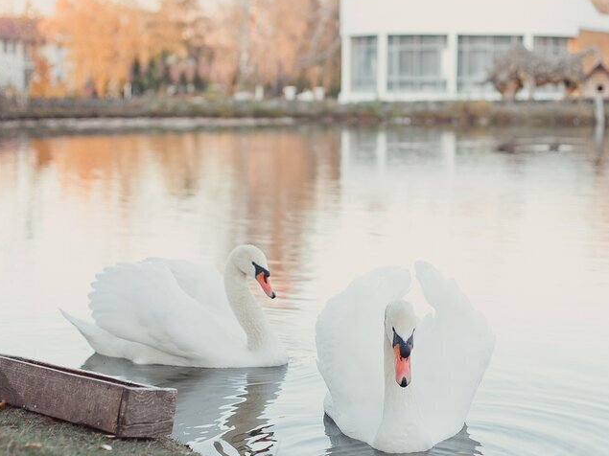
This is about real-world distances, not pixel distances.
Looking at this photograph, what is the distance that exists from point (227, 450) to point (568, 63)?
5834 cm

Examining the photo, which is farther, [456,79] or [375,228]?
[456,79]

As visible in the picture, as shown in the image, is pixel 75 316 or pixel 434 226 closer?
pixel 75 316

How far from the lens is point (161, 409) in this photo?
7165 mm

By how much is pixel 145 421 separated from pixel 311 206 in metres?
15.5

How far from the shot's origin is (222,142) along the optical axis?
4529 cm

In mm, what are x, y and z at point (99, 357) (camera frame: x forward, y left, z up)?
(10672, 1672, -1060)

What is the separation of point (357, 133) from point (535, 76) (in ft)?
48.7

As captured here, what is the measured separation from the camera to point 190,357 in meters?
10.2

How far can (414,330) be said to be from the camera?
8.07 meters

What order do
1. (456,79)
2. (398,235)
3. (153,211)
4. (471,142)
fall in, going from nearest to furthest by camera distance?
(398,235) → (153,211) → (471,142) → (456,79)

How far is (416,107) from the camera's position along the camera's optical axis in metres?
65.3

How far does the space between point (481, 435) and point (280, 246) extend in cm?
880

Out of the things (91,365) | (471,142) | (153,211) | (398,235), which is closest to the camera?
(91,365)

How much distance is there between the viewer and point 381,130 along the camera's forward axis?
5649 centimetres

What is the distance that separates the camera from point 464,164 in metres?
33.7

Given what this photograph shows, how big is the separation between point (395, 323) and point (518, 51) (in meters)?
58.5

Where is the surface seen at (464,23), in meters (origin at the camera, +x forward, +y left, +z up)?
(75.10, -9.24, 11.81)

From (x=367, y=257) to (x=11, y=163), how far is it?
64.6ft

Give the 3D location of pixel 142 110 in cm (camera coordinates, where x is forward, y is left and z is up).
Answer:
(6690, 826, 599)

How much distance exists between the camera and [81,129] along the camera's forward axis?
55369mm

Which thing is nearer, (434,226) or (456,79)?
(434,226)

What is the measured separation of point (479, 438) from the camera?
812cm
